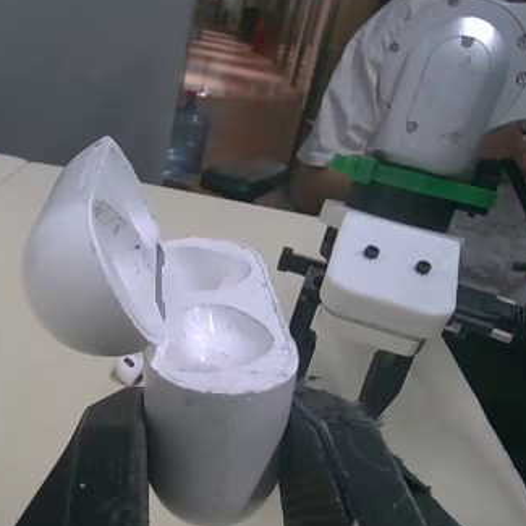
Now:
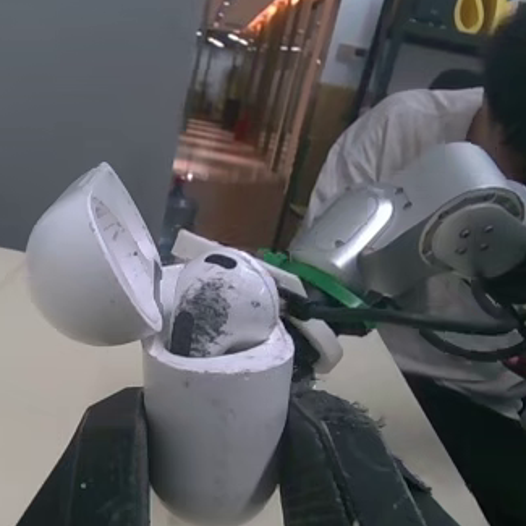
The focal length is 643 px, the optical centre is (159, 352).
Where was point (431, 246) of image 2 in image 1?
moved
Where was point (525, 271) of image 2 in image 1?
moved
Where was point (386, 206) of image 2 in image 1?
moved
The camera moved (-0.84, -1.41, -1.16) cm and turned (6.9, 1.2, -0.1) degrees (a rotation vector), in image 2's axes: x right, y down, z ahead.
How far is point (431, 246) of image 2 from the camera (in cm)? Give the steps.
Match in image 1: it moved, so can't triangulate
Estimated depth ≈ 30.2 cm
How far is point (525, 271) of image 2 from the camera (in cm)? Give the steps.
Match in image 1: it moved, so can't triangulate
Estimated depth ≈ 31.7 cm
